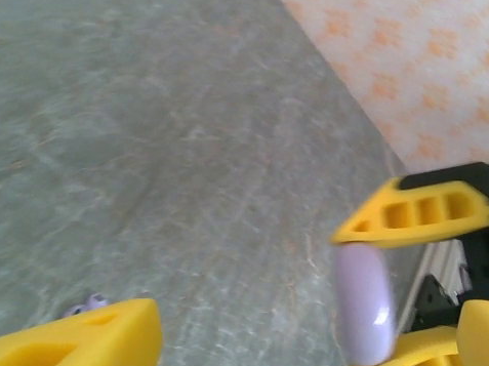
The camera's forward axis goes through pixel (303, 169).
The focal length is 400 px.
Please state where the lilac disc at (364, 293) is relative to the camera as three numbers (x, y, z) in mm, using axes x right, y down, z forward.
22, 45, 147

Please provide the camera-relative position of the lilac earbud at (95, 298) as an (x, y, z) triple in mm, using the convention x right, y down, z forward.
-151, 94, 291

